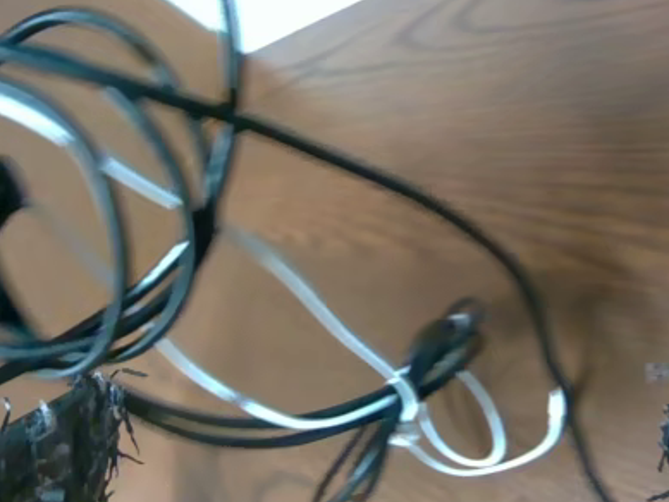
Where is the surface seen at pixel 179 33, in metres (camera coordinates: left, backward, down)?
(0.269, -0.981, -0.381)

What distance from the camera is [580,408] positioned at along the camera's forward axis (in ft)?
0.93

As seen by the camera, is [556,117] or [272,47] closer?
[556,117]

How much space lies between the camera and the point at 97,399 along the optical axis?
92 mm

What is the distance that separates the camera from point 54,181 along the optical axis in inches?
35.31

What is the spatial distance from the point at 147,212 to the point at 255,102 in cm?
27.2

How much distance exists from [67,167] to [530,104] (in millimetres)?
755

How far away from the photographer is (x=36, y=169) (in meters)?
0.88

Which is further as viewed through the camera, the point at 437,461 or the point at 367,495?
the point at 367,495

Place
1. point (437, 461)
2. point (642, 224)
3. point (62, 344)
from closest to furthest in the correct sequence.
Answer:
1. point (62, 344)
2. point (642, 224)
3. point (437, 461)

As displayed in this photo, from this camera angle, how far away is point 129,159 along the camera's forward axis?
92.9 centimetres

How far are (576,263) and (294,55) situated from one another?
630 mm

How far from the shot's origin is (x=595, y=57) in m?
0.37

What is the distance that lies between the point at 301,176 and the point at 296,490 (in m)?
0.35

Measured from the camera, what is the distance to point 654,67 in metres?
0.33

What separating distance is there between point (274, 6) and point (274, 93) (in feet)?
0.45

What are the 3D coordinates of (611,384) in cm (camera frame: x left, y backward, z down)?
(-14.1, -27.5, 6.8)

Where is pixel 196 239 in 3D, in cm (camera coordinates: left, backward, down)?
(3.8, -15.8, -0.3)

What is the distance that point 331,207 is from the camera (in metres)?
0.57

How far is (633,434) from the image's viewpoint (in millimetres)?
258

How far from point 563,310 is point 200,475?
1.299 ft

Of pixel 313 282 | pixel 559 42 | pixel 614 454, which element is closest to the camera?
pixel 614 454

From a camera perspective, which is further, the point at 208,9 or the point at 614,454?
the point at 208,9
